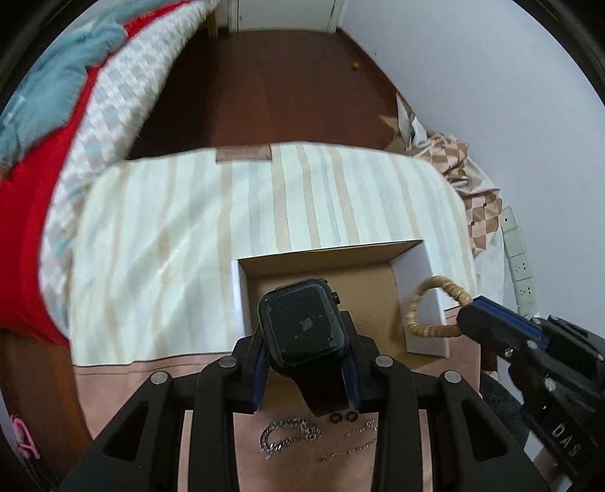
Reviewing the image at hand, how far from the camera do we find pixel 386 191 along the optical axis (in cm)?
29.6

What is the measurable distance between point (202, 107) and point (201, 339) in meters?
1.087

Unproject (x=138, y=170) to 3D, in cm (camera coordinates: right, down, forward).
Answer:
(-23.4, -12.2, 24.9)

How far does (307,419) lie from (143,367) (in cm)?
18.0

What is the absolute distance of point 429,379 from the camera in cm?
6.9

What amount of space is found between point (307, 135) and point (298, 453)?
100.8cm

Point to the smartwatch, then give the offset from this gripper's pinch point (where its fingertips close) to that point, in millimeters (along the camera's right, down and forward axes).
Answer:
[303,326], offset (0, -8, -43)

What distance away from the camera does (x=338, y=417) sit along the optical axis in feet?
0.684

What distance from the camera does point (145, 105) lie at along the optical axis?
12.83 inches

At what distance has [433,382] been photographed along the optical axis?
0.067m

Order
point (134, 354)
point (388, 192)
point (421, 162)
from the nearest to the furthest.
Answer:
point (134, 354)
point (388, 192)
point (421, 162)

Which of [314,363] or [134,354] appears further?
[134,354]

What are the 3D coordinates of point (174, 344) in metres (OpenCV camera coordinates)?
(-0.131, 0.089, 0.196)

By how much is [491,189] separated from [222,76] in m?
1.382

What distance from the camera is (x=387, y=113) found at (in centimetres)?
102.9

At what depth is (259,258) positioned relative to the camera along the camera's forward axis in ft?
0.585

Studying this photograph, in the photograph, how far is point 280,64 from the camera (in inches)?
40.90

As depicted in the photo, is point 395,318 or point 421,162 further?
point 421,162
